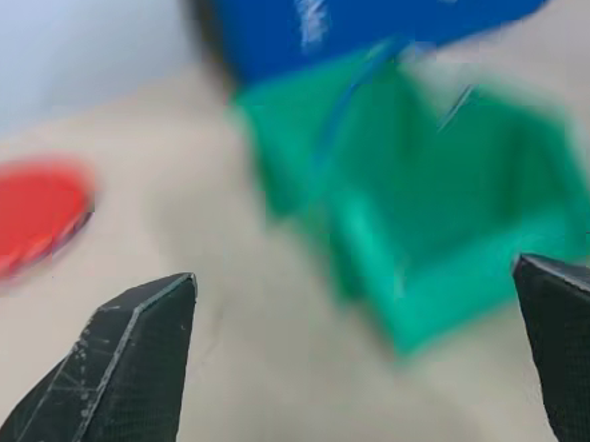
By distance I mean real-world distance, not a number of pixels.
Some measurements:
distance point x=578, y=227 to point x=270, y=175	0.15 m
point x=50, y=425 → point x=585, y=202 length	0.24 m
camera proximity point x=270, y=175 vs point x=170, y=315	Point x=170, y=315
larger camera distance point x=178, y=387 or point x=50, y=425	Point x=178, y=387
